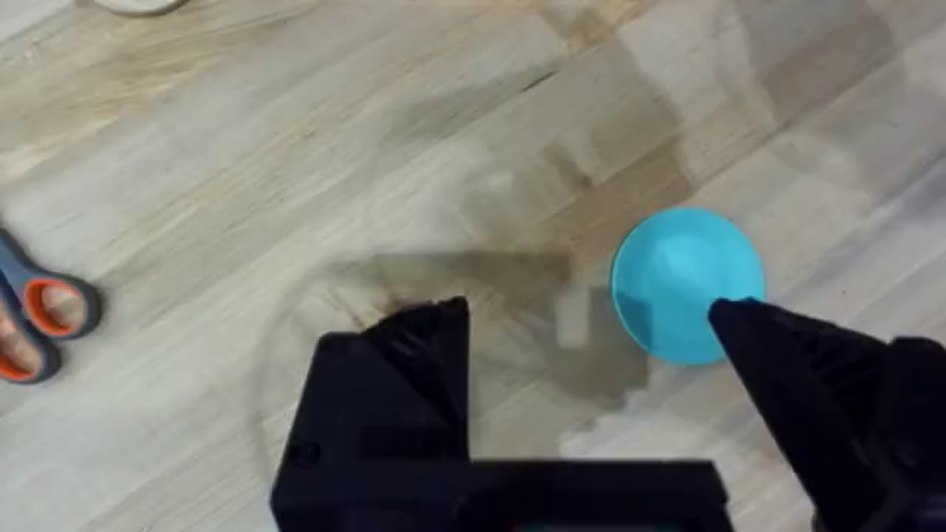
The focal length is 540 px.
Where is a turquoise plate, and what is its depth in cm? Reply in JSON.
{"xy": [688, 263], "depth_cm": 39.8}
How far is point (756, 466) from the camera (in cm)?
39.3
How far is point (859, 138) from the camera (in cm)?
42.2
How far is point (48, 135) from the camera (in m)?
0.381
